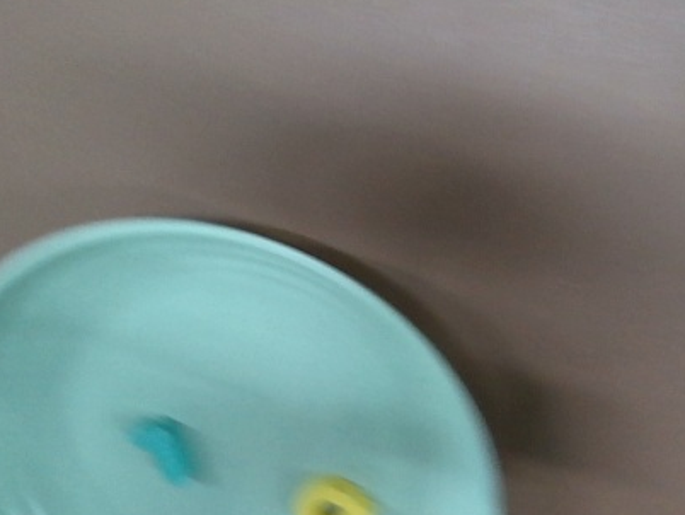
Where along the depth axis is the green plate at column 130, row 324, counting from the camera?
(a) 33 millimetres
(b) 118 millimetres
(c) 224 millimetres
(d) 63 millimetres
c
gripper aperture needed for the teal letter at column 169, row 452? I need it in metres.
0.014 metres
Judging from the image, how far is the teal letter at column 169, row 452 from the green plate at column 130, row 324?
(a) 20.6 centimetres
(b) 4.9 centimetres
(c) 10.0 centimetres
b
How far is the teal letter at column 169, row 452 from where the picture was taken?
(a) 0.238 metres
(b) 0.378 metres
a
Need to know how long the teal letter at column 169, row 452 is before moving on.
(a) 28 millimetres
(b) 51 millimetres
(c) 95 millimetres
a
